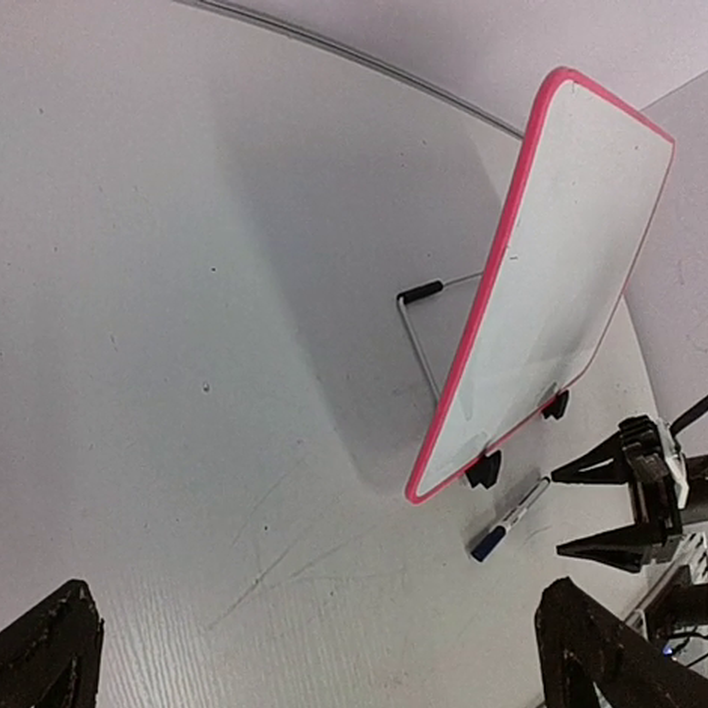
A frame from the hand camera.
**Question:** Suppose a half-photo thumbnail must include the marker near [514, 515]. Which half, right or left, should it show?
**Answer:** Right

**Question:** Which way, left or right, should the whiteboard near [595, 161] be pushed, as seen from the camera, to bring it to the middle of the picture?
**Answer:** Left

